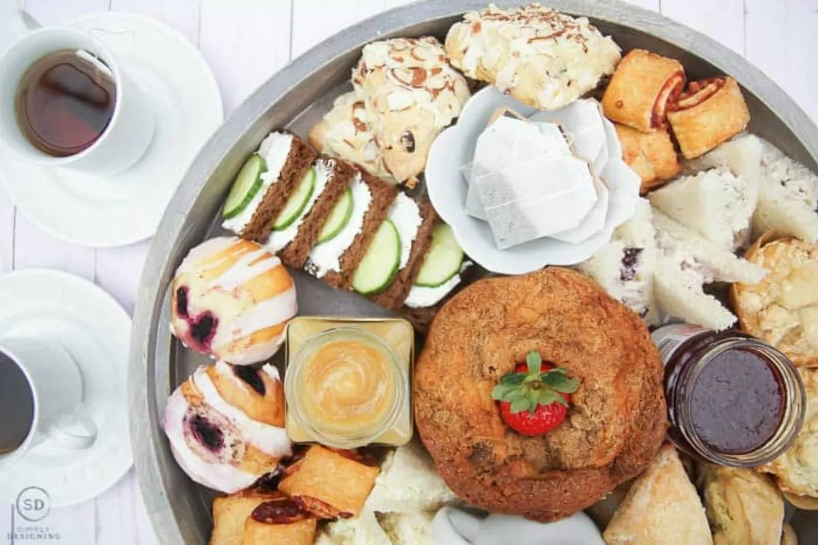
- Camera distance of the glass jar of jam, in cm? No need to be exact.
- 83 cm.
- Camera distance of the white bowl at (481, 232), in cm? No need to be exact.
- 85 cm.
- Camera distance of the round coffee cake, in cm? No need to be exact.
- 80 cm.
- Camera distance of the glazed berry pastry at (228, 425), in cm? No need to be exact.
- 84 cm.
- Camera distance of the almond topped scone at (408, 99), in cm? No need to be exact.
- 84 cm.
